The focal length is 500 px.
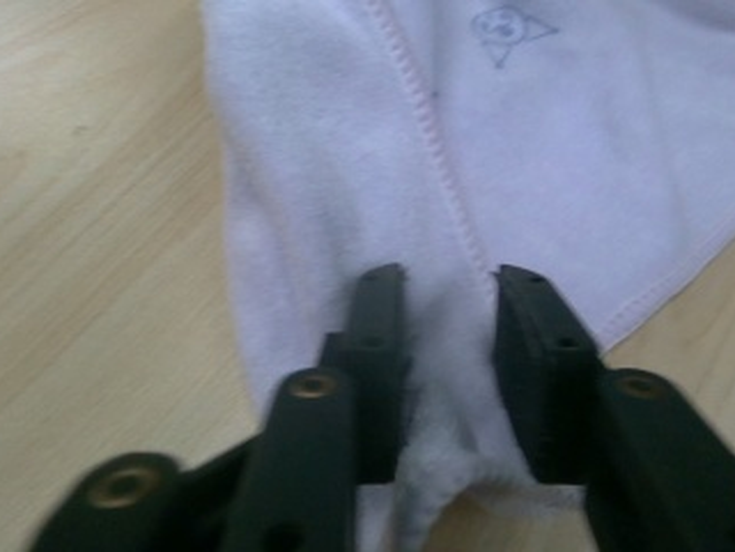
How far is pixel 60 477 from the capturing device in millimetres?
100

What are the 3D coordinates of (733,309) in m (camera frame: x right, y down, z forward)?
(0.095, 0.009, 0.122)

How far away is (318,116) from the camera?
0.385 feet

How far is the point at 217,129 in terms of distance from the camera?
0.451 ft

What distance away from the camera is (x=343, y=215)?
105 mm

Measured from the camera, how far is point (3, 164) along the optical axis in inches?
5.12

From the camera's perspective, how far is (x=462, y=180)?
122 mm

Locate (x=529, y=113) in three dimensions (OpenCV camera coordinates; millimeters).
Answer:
(47, -47, 140)

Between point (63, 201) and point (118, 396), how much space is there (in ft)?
0.174

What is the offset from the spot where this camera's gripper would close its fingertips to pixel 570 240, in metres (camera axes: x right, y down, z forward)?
(0.030, -0.015, 0.003)

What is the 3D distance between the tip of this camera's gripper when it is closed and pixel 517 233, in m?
0.024

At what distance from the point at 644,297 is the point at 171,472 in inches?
3.78

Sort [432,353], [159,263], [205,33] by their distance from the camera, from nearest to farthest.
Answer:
[432,353], [159,263], [205,33]

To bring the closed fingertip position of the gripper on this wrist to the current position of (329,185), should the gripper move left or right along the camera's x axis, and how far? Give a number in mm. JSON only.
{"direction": "left", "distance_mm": 26}

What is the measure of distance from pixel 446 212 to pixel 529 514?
0.061 metres

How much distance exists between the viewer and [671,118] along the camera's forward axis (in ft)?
0.484

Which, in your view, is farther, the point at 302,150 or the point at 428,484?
the point at 302,150

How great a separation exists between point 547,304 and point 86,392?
0.309 ft

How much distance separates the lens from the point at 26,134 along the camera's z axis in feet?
0.441

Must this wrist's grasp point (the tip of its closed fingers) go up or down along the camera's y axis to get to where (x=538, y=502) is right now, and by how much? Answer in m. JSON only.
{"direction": "down", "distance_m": 0.033}

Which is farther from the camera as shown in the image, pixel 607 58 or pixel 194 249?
pixel 607 58

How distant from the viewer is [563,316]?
7.9 centimetres

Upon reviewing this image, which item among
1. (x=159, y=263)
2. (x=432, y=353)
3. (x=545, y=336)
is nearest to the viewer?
(x=545, y=336)

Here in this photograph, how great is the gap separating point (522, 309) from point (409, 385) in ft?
0.084

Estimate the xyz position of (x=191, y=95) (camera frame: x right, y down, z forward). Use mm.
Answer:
(-49, -51, 144)

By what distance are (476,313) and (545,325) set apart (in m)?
0.021

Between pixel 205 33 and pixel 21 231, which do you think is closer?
pixel 21 231
